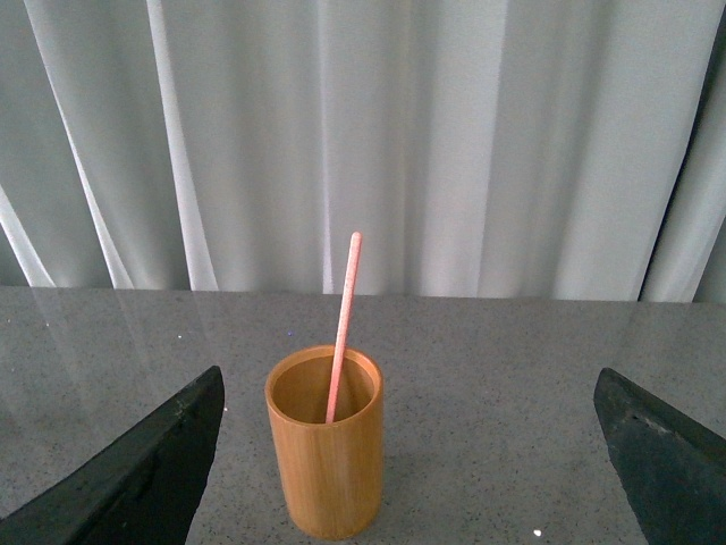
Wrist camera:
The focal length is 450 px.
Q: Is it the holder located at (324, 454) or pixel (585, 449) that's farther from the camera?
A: Pixel (585, 449) is further.
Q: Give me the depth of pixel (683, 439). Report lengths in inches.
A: I'd say 3.0 inches.
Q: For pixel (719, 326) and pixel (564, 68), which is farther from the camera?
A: Looks like pixel (719, 326).
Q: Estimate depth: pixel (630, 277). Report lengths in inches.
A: 24.4 inches, roughly.
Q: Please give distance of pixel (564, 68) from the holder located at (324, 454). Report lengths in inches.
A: Around 18.7 inches.
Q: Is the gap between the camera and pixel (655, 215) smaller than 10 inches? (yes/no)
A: no
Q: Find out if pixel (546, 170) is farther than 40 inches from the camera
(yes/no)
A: no
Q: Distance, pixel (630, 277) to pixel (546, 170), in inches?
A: 7.9 inches or so.
